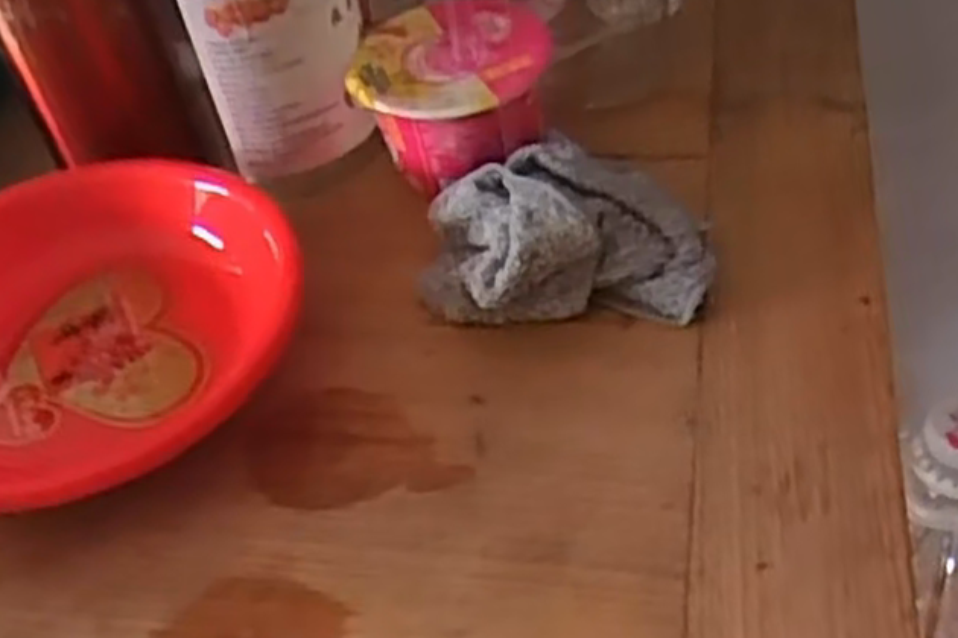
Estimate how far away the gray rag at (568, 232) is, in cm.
53.1
